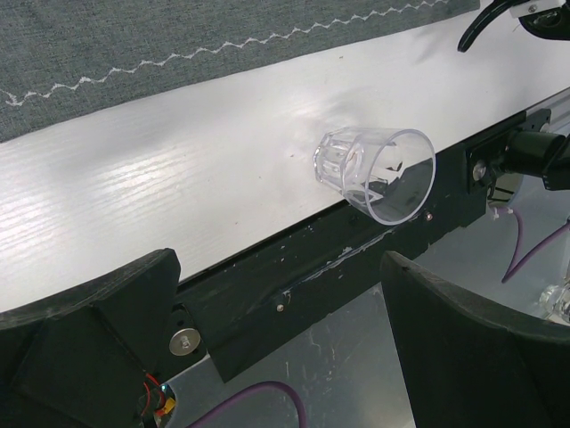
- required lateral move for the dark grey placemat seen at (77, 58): left
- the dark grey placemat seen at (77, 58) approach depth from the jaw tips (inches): 6
